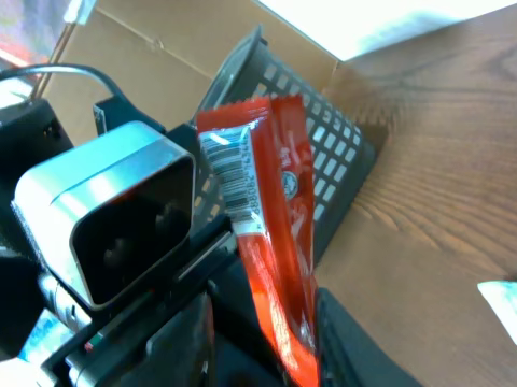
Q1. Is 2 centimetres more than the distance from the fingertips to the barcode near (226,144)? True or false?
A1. False

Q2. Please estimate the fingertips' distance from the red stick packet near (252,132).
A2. Something like 5.3 centimetres.

